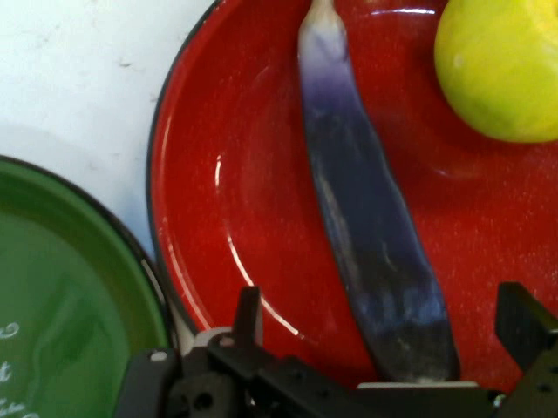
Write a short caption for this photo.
A robot gripper hovers over a red plate holding a long purple eggplant and a yellow-green fruit.

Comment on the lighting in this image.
The scene is brightly lit, with shiny reflections on the red plate.

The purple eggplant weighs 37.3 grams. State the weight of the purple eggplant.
37.3 grams

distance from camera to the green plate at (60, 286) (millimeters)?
263 mm

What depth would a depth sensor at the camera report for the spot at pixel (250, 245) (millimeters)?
264 mm

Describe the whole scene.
A glossy red plate with a dark rim holds a slender purple eggplant and a round yellow-green item that looks like a fruit. Part of a green plate with white lettering sits to the left on a white surface. Black gripper fingers reach in from the bottom of the view.

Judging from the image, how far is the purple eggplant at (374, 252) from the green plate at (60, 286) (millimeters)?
155 mm

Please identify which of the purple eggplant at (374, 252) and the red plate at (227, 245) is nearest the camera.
the purple eggplant

